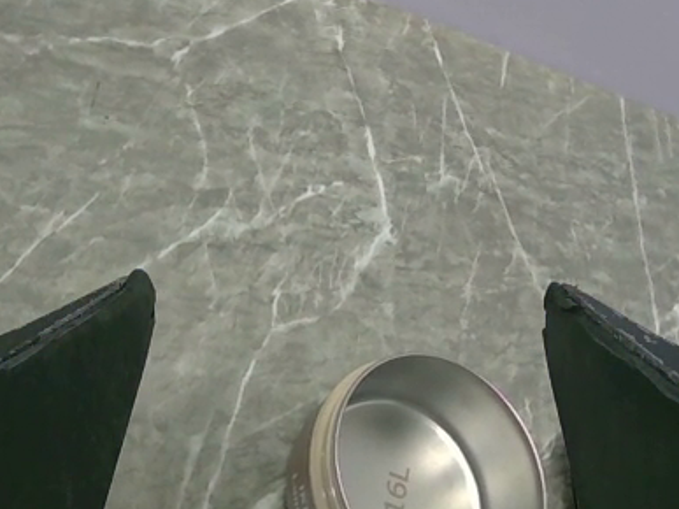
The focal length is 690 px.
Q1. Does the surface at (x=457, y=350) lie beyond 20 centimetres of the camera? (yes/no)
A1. Yes.

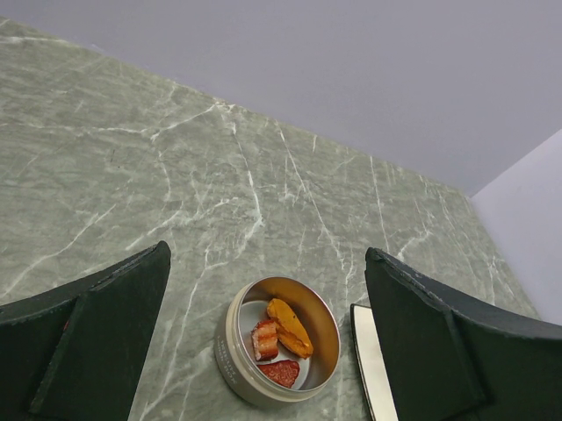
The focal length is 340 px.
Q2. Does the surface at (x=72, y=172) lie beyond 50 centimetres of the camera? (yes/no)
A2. No.

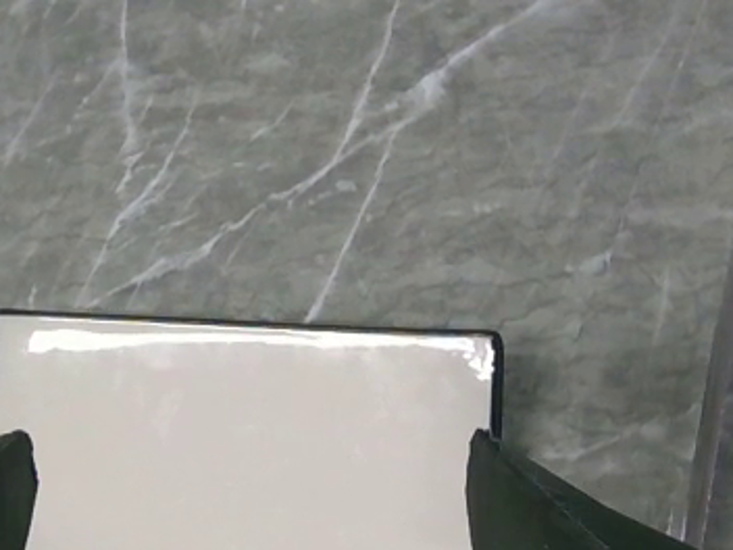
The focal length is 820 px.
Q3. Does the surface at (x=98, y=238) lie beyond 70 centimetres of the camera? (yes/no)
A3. No.

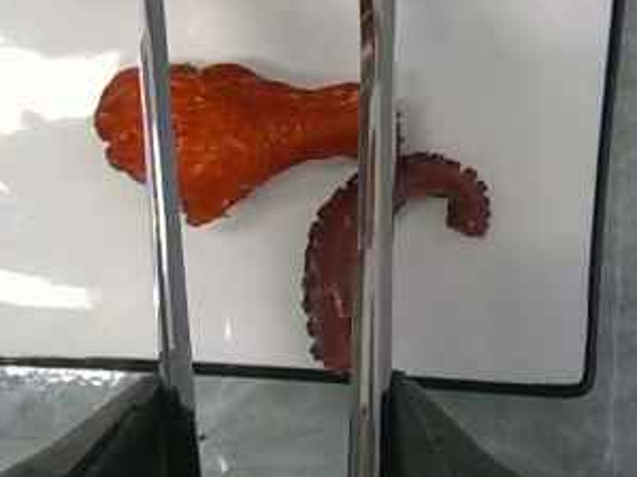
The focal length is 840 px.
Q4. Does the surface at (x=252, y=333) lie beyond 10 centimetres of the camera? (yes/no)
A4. Yes.

